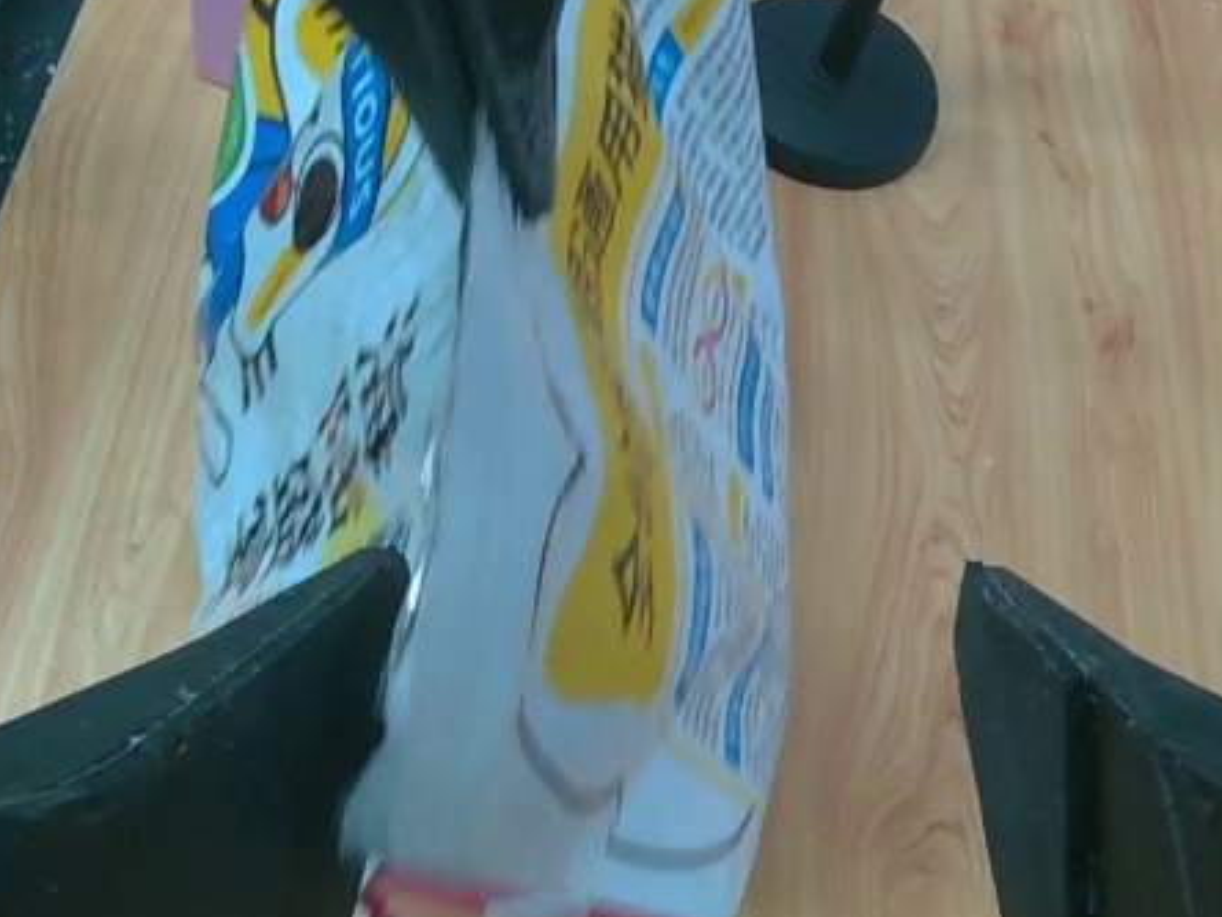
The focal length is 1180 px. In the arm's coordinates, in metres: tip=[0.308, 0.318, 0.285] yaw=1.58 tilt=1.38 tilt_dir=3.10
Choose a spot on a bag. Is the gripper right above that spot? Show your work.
Bag: at (494, 381)
Going straight down, the gripper lands at: (642, 649)
Gap right in the picture ≈ -0.027 m
Gap up in the picture ≈ 0.019 m
Picture right, in the arm's axes = (cos(yaw), sin(yaw)) = (cos(1.58), sin(1.58)) = (-0.009, 1.000)
Picture up, in the arm's axes = (-sin(yaw), cos(yaw)) = (-1.000, -0.009)
Move = gap right × picture right + gap up × picture up = -0.027 × (-0.009, 1.000) + 0.019 × (-1.000, -0.009) = (-0.019, -0.027) m
Target = tip + move = (0.308, 0.318) + (-0.019, -0.027) = (0.289, 0.291) m
Length of the move = √((-0.019)² + (-0.027)²) = 0.033 m
Lined up (within 0.02 m)? 0.033 ≥ 0.02, so no
